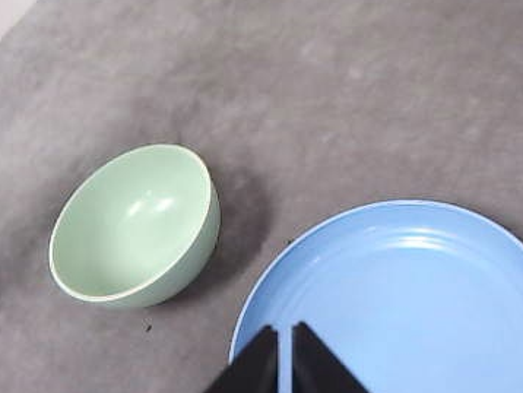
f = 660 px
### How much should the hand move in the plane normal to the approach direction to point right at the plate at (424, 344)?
You'd move 0.086 m right and 0.160 m down.

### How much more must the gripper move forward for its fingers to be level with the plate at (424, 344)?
Roughly 0.233 m.

